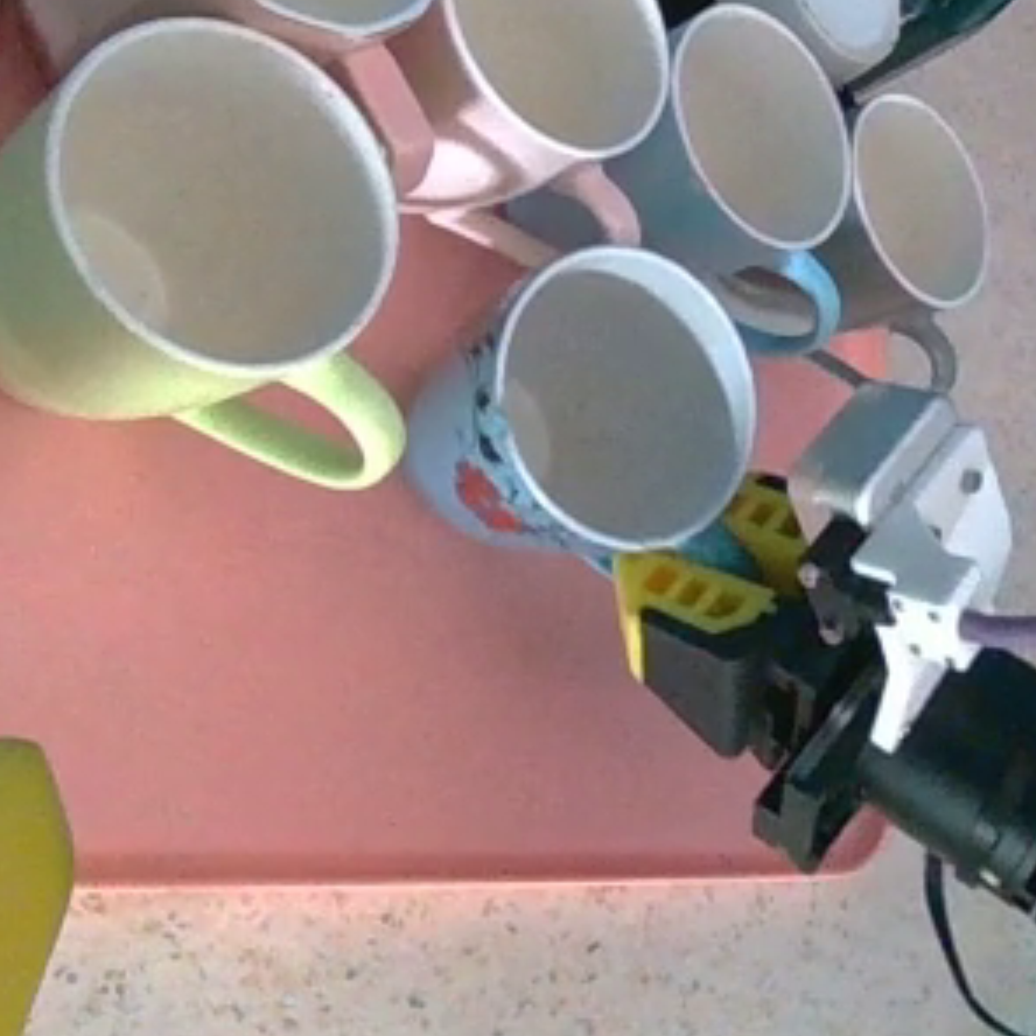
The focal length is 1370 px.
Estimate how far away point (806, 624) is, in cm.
35.6
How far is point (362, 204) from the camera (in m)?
0.328
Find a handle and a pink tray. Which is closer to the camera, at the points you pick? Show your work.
Handle: pixel (362, 75), depth ≈ 33.7 cm
Pink tray: pixel (278, 680), depth ≈ 38.8 cm
Comparison: 33.7 < 38.8
Closer: handle
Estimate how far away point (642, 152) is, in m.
0.416
